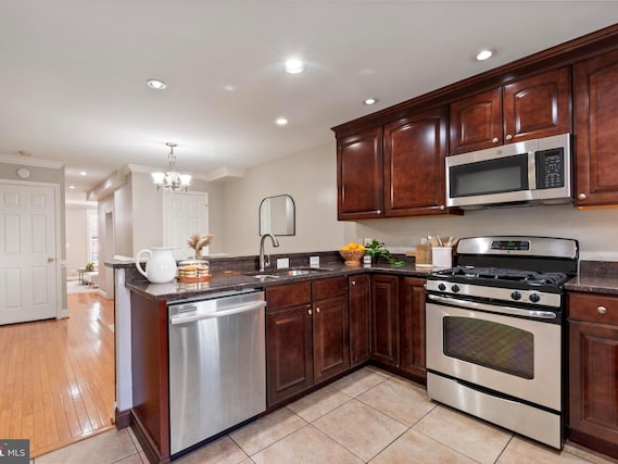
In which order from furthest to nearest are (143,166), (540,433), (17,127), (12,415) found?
1. (143,166)
2. (17,127)
3. (12,415)
4. (540,433)

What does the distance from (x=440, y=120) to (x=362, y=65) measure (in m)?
0.89

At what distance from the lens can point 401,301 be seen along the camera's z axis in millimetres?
2642

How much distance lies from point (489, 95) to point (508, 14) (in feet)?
2.37

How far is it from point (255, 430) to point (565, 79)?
3.03 metres

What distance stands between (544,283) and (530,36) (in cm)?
149

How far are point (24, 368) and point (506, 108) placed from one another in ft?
15.8

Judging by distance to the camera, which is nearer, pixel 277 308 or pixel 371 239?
pixel 277 308

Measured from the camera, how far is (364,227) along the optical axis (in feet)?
12.2

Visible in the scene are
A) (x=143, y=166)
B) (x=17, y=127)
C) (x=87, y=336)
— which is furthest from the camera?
(x=143, y=166)

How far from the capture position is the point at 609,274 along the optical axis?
2149mm

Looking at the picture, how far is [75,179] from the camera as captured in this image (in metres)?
6.29

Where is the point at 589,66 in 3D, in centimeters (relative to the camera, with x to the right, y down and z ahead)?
(175, -103, 201)

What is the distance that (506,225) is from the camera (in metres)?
2.63

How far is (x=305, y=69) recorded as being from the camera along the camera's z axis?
2.28 metres

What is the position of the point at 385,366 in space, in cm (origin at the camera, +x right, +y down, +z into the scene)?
(68, 121, 284)

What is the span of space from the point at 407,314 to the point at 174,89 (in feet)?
8.65

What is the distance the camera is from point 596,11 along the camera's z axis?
5.75 feet

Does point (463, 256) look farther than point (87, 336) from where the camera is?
No

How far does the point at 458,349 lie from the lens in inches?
87.8

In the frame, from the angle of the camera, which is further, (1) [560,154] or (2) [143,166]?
(2) [143,166]

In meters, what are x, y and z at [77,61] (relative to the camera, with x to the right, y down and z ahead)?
(-1.56, -1.15, 2.08)

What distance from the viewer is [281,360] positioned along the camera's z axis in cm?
223
